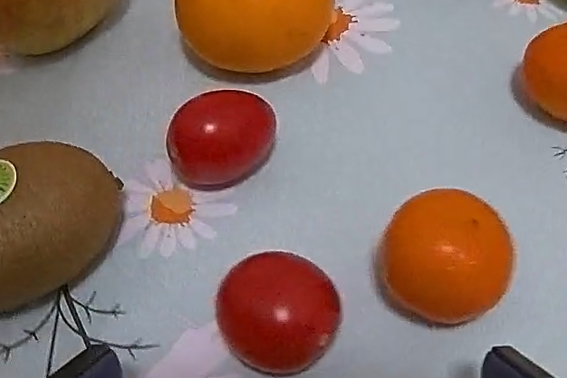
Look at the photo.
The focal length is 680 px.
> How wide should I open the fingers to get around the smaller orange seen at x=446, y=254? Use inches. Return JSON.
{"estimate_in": 1.4}
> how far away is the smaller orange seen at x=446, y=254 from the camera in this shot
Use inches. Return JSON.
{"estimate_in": 6.6}
